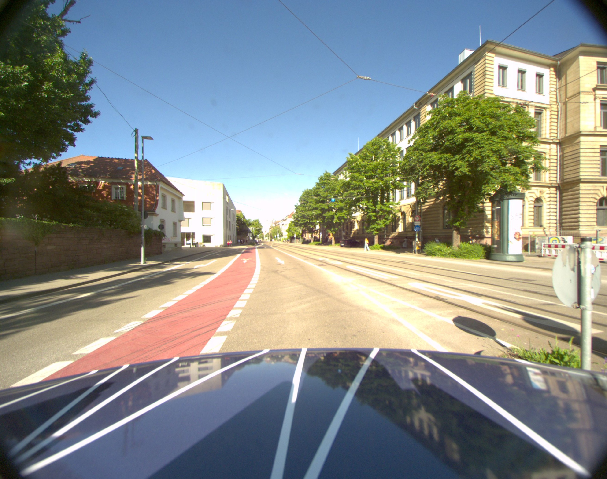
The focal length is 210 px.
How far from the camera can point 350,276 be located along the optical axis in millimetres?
9270

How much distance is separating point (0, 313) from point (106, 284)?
365 centimetres

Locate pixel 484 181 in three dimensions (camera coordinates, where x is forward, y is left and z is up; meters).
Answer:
(13.79, -11.62, 3.91)

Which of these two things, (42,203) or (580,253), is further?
(580,253)

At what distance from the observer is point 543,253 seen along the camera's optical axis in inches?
608

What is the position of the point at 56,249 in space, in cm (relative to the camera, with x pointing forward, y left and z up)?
(1063, 1239, -40)

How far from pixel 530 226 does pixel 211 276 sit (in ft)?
96.6

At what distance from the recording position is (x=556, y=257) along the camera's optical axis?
14570 mm

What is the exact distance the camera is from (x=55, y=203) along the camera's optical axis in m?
12.8

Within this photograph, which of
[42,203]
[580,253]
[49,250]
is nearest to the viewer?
[49,250]

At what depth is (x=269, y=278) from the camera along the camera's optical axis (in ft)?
30.9

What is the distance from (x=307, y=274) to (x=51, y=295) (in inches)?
365

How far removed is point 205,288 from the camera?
7704 millimetres

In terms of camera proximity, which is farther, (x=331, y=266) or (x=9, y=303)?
(x=331, y=266)

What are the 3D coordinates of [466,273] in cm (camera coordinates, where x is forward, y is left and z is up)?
(990, -751, -147)

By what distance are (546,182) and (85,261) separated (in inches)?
1555

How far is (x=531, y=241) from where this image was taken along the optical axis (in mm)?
19224

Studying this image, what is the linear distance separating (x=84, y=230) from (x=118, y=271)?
3432 mm

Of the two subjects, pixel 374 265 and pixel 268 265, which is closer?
pixel 374 265

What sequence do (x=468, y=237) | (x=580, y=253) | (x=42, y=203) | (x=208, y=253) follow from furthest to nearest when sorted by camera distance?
(x=208, y=253), (x=468, y=237), (x=580, y=253), (x=42, y=203)

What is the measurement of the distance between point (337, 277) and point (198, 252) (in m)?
24.0

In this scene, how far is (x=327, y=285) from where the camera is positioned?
7682 mm

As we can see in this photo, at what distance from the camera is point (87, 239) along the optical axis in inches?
494
